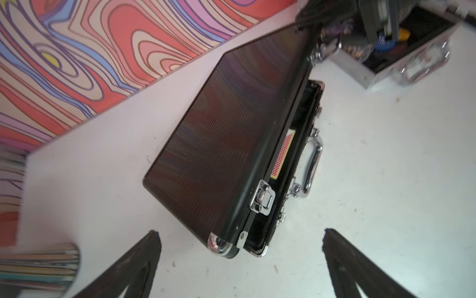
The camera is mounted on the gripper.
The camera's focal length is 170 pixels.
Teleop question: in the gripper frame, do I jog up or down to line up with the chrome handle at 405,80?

Up.

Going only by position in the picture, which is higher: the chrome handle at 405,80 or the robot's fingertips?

The chrome handle at 405,80.

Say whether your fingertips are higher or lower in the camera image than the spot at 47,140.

Lower.

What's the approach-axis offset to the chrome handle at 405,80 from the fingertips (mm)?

282 mm.

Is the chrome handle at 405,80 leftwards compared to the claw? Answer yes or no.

No.

